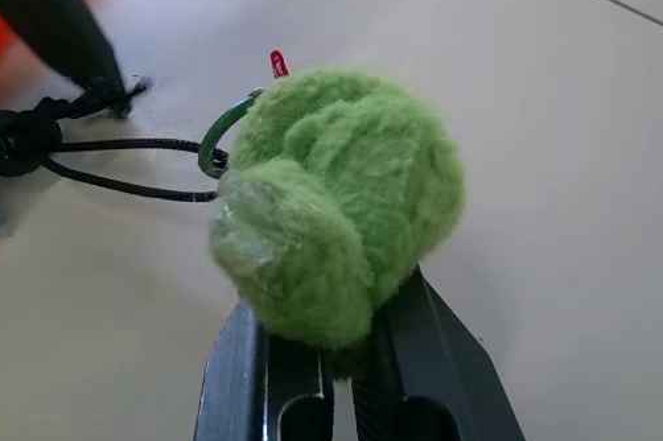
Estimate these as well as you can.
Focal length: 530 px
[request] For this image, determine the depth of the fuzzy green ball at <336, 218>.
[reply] Roughly 6.2 centimeters.
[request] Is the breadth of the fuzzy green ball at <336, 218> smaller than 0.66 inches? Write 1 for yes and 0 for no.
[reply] 0
